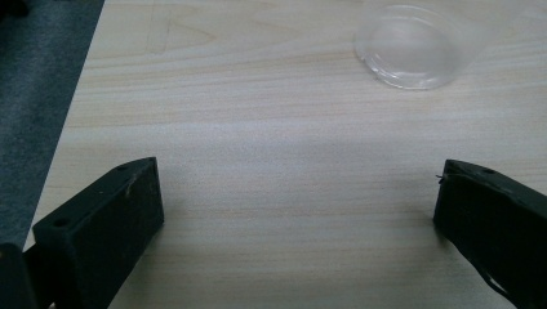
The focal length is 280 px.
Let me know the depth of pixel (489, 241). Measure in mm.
68 mm from the camera.

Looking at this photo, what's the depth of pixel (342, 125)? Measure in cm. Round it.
11 cm, roughly.

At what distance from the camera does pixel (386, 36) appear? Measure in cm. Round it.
Maybe 13 cm.

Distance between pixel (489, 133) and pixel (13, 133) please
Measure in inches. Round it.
Around 44 in.

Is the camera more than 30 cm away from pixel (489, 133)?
no

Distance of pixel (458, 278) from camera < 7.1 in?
yes

